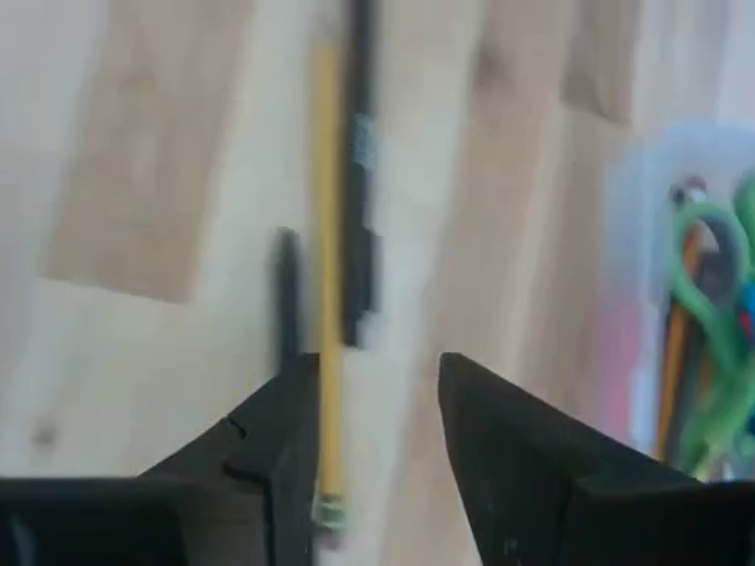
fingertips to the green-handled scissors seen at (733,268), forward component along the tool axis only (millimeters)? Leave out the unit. 106
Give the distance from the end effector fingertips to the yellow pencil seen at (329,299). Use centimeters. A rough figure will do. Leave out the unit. 8
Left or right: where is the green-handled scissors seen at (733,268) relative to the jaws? right
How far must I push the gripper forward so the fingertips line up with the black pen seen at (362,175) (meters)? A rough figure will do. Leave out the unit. 0.09
